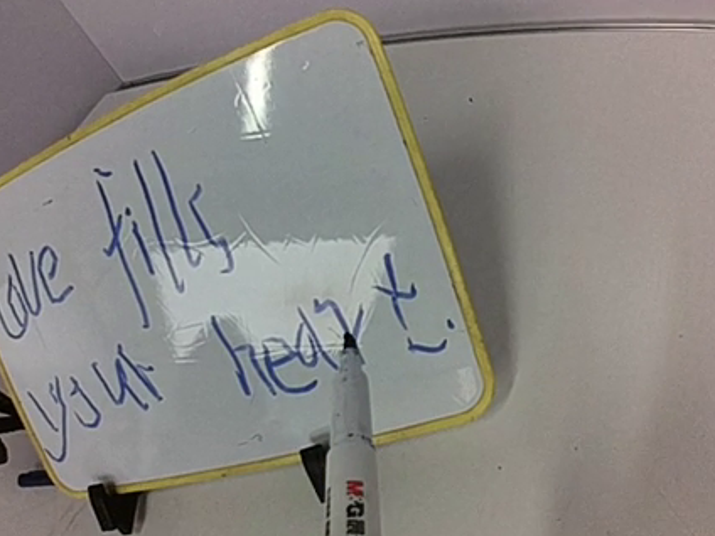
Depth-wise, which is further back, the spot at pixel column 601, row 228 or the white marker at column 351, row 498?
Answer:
spot at pixel column 601, row 228
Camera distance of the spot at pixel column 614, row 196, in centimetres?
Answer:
35.1
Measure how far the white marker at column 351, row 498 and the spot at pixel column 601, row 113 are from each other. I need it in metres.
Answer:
0.386
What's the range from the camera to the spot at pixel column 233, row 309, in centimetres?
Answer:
29.0
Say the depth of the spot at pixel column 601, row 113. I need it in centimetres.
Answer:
39.9
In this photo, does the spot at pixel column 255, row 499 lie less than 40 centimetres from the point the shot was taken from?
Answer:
Yes
